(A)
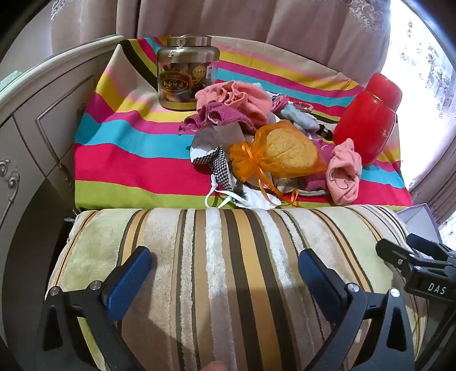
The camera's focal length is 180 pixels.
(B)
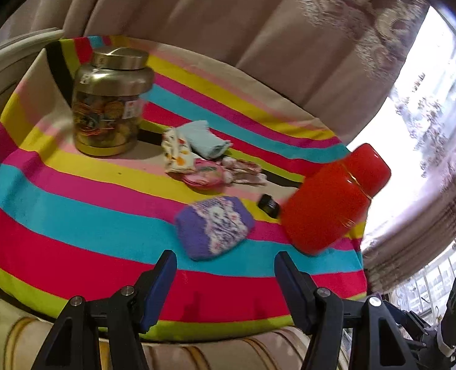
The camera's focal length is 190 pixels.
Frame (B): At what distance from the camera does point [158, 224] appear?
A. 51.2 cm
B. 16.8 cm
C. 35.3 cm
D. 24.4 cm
D. 24.4 cm

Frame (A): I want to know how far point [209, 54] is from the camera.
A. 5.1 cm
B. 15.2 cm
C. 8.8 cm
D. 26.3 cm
D. 26.3 cm

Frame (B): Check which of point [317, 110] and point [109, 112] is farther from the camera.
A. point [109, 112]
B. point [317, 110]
B. point [317, 110]

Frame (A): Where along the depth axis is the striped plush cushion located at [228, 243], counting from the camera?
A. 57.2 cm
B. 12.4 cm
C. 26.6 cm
B. 12.4 cm

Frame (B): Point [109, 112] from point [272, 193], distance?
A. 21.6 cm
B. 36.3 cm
B. 36.3 cm

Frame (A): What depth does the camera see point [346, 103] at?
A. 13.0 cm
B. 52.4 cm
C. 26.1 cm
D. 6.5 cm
B. 52.4 cm

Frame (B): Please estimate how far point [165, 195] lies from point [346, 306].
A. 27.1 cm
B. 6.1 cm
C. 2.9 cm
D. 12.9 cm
A. 27.1 cm

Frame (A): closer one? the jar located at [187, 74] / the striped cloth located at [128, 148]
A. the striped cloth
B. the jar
A. the striped cloth

